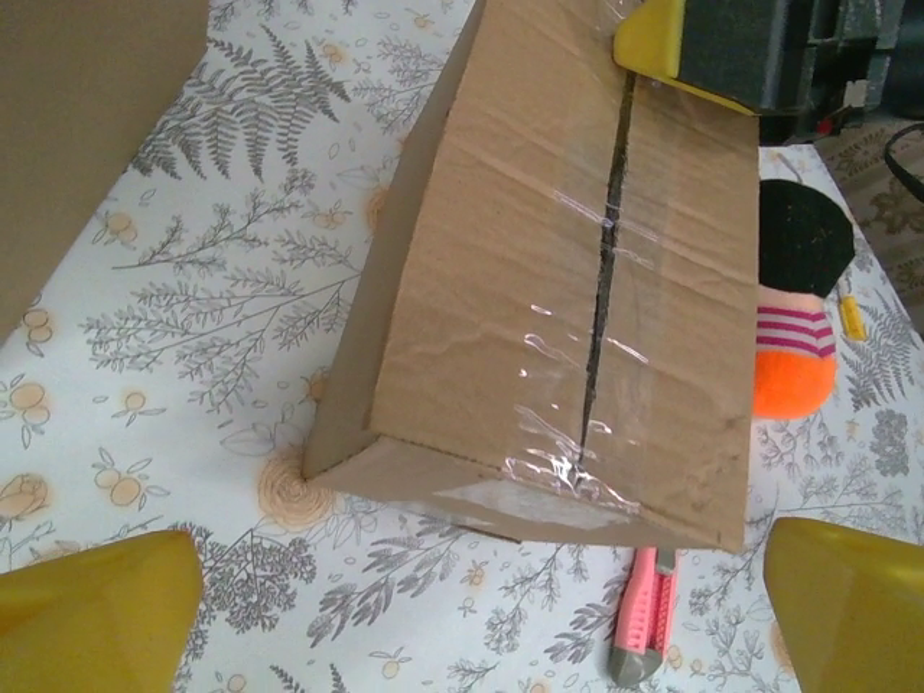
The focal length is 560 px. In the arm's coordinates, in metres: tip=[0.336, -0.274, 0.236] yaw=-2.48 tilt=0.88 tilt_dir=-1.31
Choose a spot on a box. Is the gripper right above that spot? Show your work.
Box: pixel (543, 371)
Where the gripper would land: (295, 548)
Offset right in the picture ≈ 0.047 m
Offset up in the picture ≈ 0.051 m
Picture right, in the arm's axes = (cos(yaw), sin(yaw)) = (cos(-2.48), sin(-2.48)) = (-0.789, -0.614)
Picture up, in the arm's axes = (-sin(yaw), cos(yaw)) = (0.614, -0.789)
Move = offset right × picture right + offset up × picture up = 0.047 × (-0.789, -0.614) + 0.051 × (0.614, -0.789) = (-0.006, -0.069) m
Target = tip + move = (0.336, -0.274) + (-0.006, -0.069) = (0.330, -0.343) m
Distance to move = √((-0.006)² + (-0.069)²) = 0.069 m
Lined up (within 0.02 m)? 0.069 ≥ 0.02, so no
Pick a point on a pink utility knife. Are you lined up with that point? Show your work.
Pink utility knife: pixel (646, 607)
Where the gripper would land: (295, 548)
Offset right in the picture ≈ 0.207 m
Offset up in the picture ≈ -0.037 m
Picture right, in the arm's axes = (cos(yaw), sin(yaw)) = (cos(-2.48), sin(-2.48)) = (-0.789, -0.614)
Picture up, in the arm's axes = (-sin(yaw), cos(yaw)) = (0.614, -0.789)
Move = offset right × picture right + offset up × picture up = 0.207 × (-0.789, -0.614) + (-0.037) × (0.614, -0.789) = (-0.186, -0.098) m
Target = tip + move = (0.336, -0.274) + (-0.186, -0.098) = (0.150, -0.372) m
Distance to move = √((-0.186)² + (-0.098)²) = 0.210 m
Lined up (within 0.02 m)? 0.210 ≥ 0.02, so no
